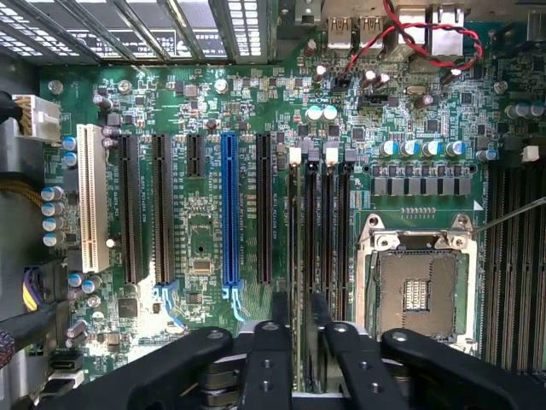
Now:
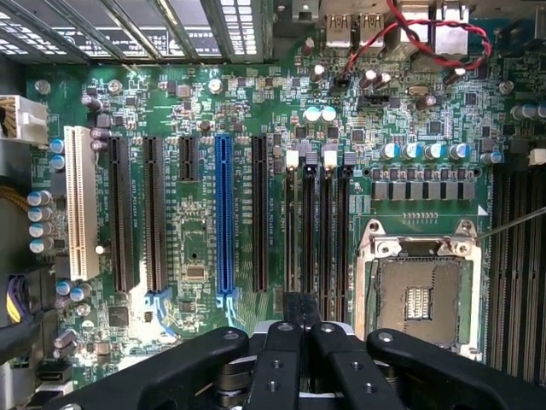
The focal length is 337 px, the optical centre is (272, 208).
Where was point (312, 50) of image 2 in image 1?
[314, 52]
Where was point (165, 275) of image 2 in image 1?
[173, 268]
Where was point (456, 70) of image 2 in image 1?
[452, 71]
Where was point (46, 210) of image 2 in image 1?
[58, 205]
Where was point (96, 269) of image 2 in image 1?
[107, 262]
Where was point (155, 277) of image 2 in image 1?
[163, 269]
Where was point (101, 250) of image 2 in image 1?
[112, 244]
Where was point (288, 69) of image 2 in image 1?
[291, 70]
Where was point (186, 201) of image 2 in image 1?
[193, 196]
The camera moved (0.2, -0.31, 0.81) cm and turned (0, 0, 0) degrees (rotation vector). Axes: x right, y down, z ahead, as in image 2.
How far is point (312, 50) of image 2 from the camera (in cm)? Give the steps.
Match in image 1: (314, 52)
Lens distortion: small
Without the rotation = (314, 52) rotated by (0, 0, 0) degrees = (314, 52)
Shift in x = 314 - 312 = 2 px, too small to triangulate
Estimated depth ~ 19.4 cm
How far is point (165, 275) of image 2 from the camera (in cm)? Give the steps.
Match in image 1: (173, 268)
Lens distortion: small
Without the rotation = (173, 268) rotated by (0, 0, 0) degrees = (173, 268)
Shift in x = 173 - 165 = 8 px, too small to triangulate
Estimated depth ~ 20.3 cm
